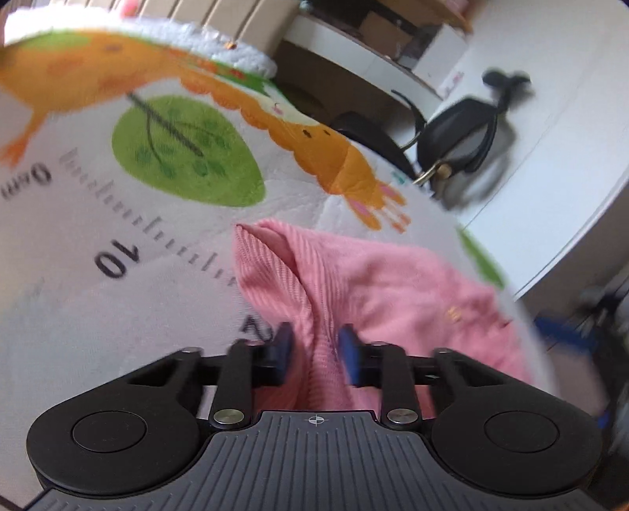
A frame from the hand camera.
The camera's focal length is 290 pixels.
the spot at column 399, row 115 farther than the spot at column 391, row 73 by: 16.5 inches
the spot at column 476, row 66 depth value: 48.2 inches
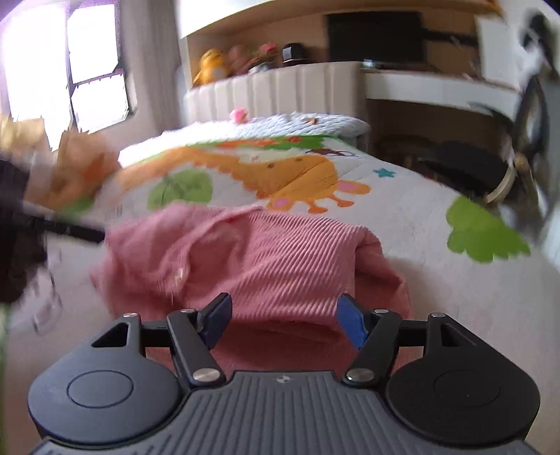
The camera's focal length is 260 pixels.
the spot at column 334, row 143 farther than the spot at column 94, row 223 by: 16.6 inches
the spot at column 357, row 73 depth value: 48.2 inches
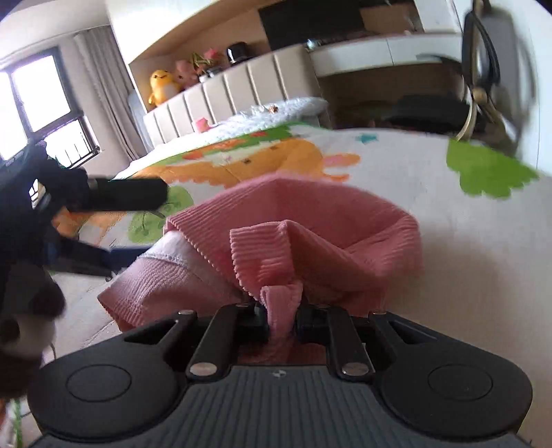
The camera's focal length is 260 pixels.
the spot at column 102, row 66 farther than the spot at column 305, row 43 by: 16.4 inches
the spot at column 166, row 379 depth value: 2.0 inches
